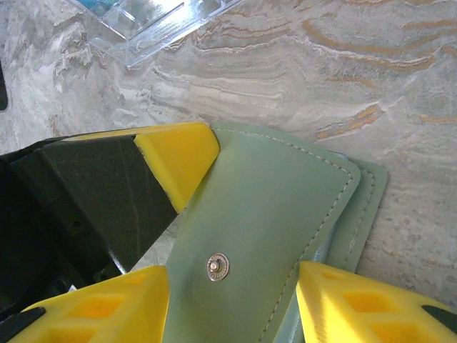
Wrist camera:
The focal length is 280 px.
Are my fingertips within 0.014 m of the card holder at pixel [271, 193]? no
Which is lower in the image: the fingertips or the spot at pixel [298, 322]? the spot at pixel [298, 322]
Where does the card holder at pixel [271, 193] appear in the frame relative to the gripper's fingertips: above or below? above
